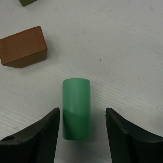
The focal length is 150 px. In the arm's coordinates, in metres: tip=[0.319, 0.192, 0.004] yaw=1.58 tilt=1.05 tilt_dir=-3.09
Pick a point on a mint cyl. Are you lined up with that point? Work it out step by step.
Mint cyl: at (76, 109)
Going straight down, the gripper lands at: (83, 108)
Error right in the image ≈ -0.005 m
Error up in the image ≈ -0.002 m
Image right, in the arm's axes = (cos(yaw), sin(yaw)) = (cos(1.58), sin(1.58)) = (-0.009, 1.000)
Image up, in the arm's axes = (-sin(yaw), cos(yaw)) = (-1.000, -0.009)
Move = error right × image right + error up × image up = -0.005 × (-0.009, 1.000) + (-0.002) × (-1.000, -0.009) = (0.002, -0.005) m
Target = tip + move = (0.319, 0.192) + (0.002, -0.005) = (0.321, 0.187) m
Distance to move = √(0.002² + (-0.005)²) = 0.005 m
Lined up (within 0.02 m)? 0.005 < 0.02, so yes
